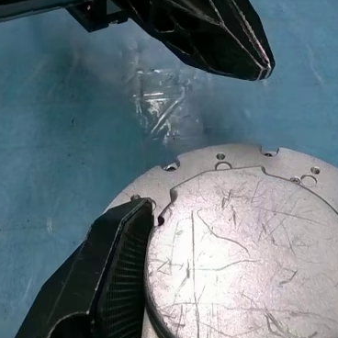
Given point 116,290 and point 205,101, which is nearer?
point 116,290

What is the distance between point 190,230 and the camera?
8.8 centimetres

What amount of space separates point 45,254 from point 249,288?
9.2 cm

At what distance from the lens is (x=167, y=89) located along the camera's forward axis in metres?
0.205

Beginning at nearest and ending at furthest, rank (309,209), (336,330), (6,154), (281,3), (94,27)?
(336,330) → (309,209) → (94,27) → (6,154) → (281,3)

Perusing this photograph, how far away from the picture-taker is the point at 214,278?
7.8cm

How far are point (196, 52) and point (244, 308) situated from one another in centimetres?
7.6

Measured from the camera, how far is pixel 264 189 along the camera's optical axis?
95 mm

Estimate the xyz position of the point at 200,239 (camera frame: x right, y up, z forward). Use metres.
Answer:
(0.008, -0.017, 0.086)

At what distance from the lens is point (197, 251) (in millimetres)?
83

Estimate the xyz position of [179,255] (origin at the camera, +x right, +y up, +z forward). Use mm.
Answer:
(3, -20, 83)

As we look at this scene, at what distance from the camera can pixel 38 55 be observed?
22.9 centimetres

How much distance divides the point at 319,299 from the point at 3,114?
0.178 metres

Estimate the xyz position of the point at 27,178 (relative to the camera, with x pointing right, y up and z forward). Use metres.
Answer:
(-0.062, -0.004, 0.167)

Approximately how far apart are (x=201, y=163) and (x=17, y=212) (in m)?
0.086

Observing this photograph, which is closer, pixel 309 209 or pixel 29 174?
pixel 309 209

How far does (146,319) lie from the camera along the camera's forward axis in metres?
0.078

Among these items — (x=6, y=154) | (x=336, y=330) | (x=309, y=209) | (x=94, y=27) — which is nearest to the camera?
(x=336, y=330)

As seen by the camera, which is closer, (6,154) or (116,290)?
(116,290)

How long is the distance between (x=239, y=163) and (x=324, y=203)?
30 mm

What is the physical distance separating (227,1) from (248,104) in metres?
0.096

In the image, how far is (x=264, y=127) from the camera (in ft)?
0.599

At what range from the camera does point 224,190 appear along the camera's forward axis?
0.096 metres
